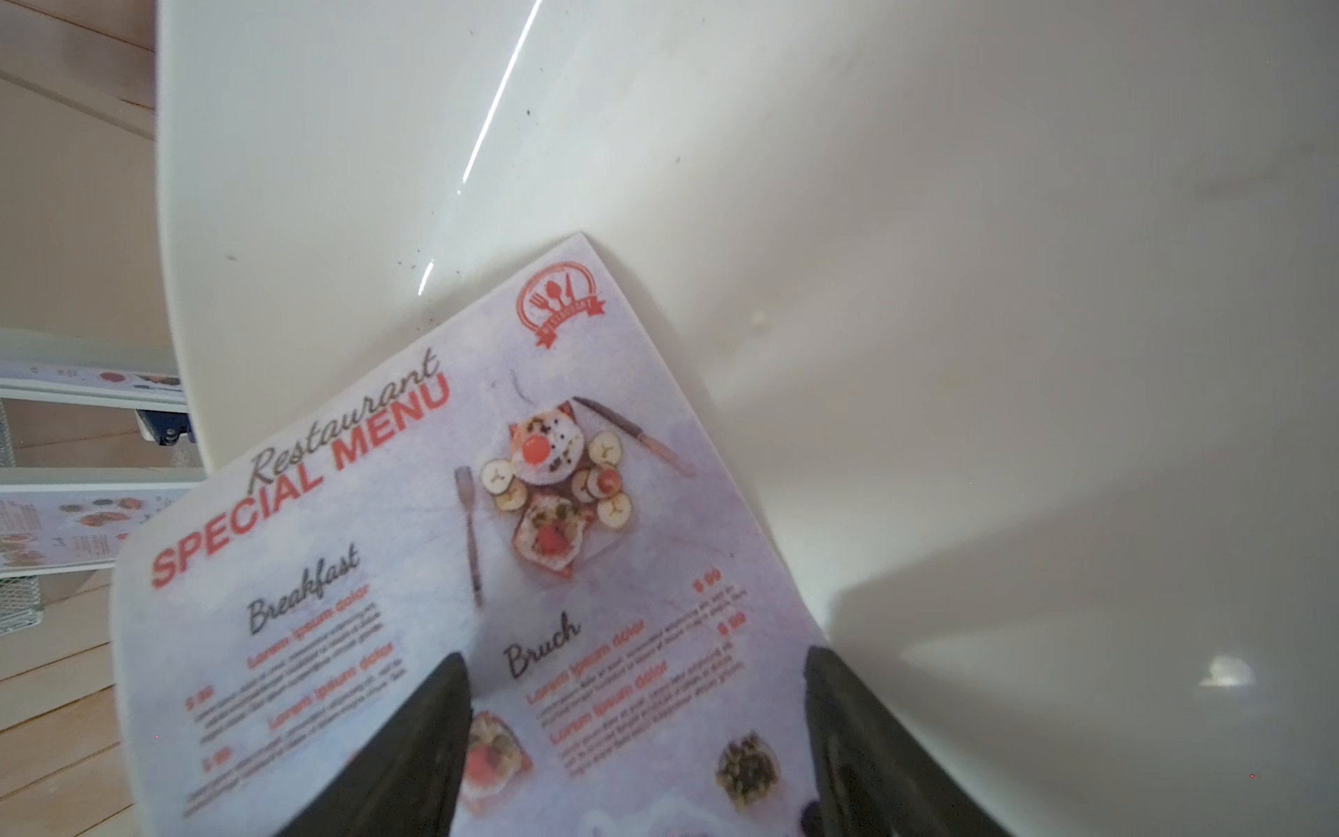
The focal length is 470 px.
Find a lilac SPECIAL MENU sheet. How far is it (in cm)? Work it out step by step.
Location: (304, 585)
Edge pixels: (130, 536), (763, 536)
Span in pixels = 763 − 130 = 633 px
True span ≈ 15.3 cm
Depth = focal length × true span ÷ span in pixels = 470 × 15.3 ÷ 633 = 11.4 cm
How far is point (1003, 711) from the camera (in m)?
0.08
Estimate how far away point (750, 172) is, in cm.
9.2
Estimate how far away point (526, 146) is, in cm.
12.3
